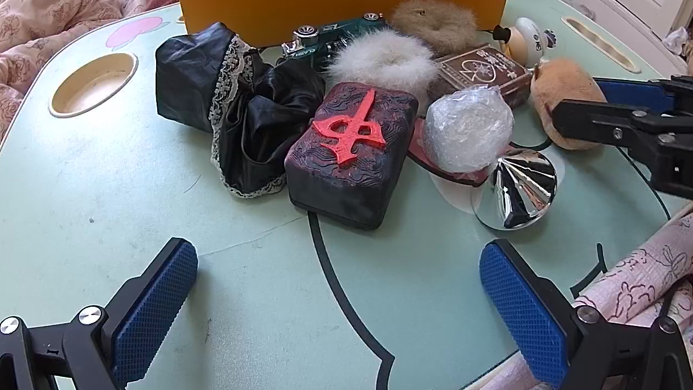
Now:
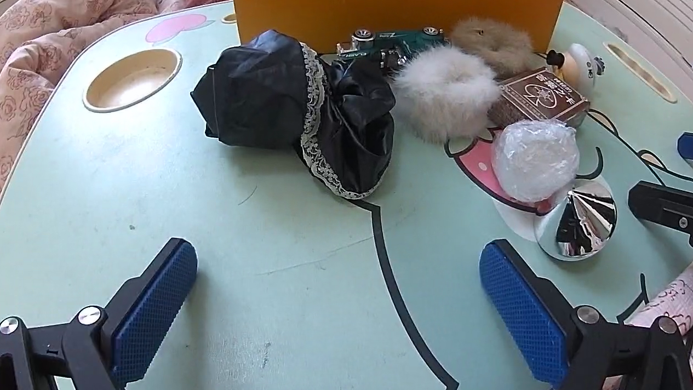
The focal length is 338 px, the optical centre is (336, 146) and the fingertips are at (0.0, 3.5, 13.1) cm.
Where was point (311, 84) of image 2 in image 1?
[222, 80]
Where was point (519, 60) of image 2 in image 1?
[460, 38]
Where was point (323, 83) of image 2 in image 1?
[240, 80]
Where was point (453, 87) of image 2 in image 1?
[387, 70]
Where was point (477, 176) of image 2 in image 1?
[416, 154]
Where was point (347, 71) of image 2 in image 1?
[272, 72]
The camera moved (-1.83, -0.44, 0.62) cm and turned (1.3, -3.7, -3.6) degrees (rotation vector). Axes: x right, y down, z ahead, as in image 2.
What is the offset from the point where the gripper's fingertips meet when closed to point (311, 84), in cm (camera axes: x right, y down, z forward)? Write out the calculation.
Match in image 1: (222, 80)
Lens distortion: too large to triangulate
Depth: about 12.6 cm
Right of the camera = (x - centre x) * depth / focal length = (311 - 336) * 12.6 / 338 = -0.9 cm
Down from the camera = (y - centre y) * depth / focal length = (84 - 146) * 12.6 / 338 = -2.3 cm
From the fingertips = (right, down, depth) - fingertips = (-0.9, -2.3, 12.6) - (0.0, 3.5, 13.1) = (-0.9, -5.8, -0.5) cm
If I closed now, would that point be between the fingertips? no
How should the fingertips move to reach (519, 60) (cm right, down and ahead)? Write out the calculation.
Match in image 1: (460, 38)
Lens distortion: too large to triangulate
Depth: about 17.0 cm
Right of the camera: about 10.5 cm
Down from the camera: about -5.0 cm
From the fingertips = (right, down, depth) - fingertips = (10.5, -5.0, 17.0) - (0.0, 3.5, 13.1) = (10.5, -8.5, 3.9) cm
If I closed now, would that point be between the fingertips? no
